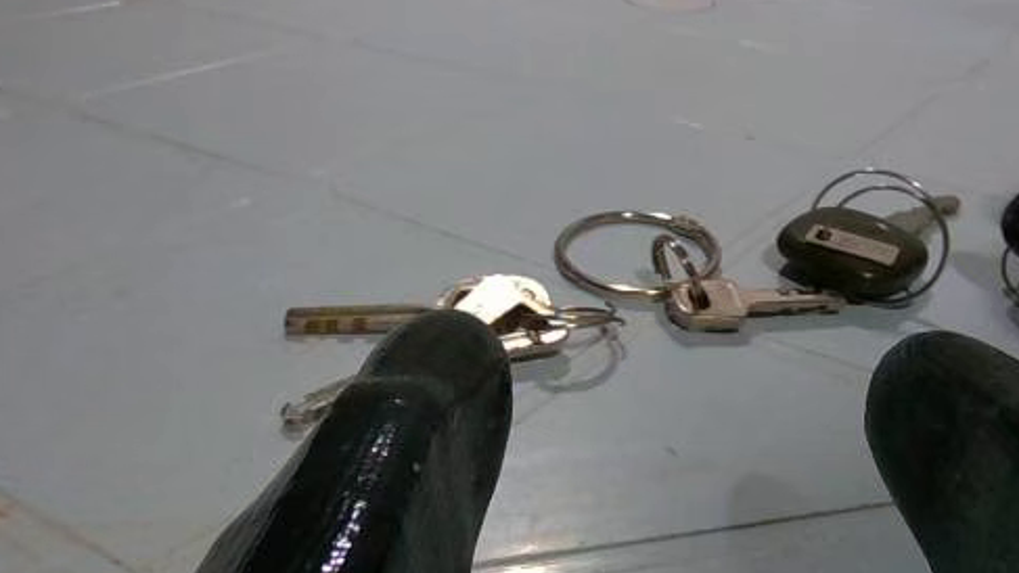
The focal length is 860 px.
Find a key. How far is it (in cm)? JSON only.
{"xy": [731, 302], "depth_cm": 19.8}
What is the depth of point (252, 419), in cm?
16.0
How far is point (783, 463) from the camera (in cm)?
15.9
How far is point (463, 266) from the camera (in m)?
0.212
